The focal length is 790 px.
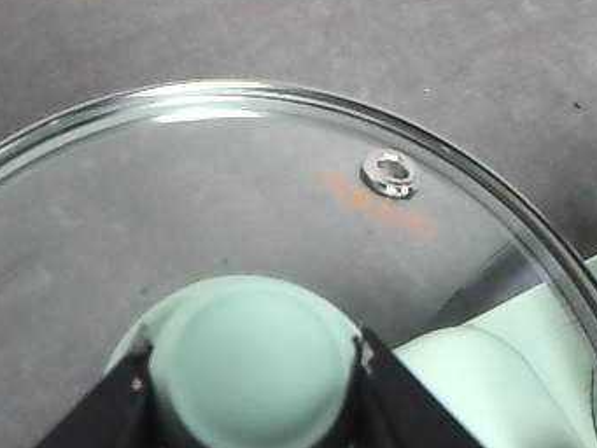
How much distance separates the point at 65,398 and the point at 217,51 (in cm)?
29.8

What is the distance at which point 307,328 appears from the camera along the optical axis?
0.111 meters

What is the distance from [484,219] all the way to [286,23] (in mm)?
313

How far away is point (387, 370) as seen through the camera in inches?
4.23

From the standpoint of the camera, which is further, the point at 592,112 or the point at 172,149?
the point at 592,112

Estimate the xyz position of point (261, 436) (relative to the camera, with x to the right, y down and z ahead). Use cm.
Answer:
(-0.5, 2.7, 10.3)

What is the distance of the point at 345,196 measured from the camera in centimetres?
17.2

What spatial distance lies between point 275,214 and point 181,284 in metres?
0.026

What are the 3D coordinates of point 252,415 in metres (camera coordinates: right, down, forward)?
(-0.006, 0.025, 0.104)

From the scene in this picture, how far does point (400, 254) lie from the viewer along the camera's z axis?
168 mm

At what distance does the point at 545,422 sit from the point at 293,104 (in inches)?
5.44

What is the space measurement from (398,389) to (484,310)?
0.074 m

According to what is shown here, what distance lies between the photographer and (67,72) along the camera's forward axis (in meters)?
0.422

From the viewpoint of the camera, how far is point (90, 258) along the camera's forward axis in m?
0.172

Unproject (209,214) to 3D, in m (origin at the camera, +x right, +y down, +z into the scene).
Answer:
(-0.020, -0.002, 0.175)

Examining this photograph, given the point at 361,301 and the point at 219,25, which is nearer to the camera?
the point at 361,301

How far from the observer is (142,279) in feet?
0.579

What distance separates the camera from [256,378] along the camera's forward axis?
0.107 meters

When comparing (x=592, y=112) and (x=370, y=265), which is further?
(x=592, y=112)

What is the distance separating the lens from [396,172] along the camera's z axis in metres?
0.171

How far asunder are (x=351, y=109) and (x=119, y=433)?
0.329 ft
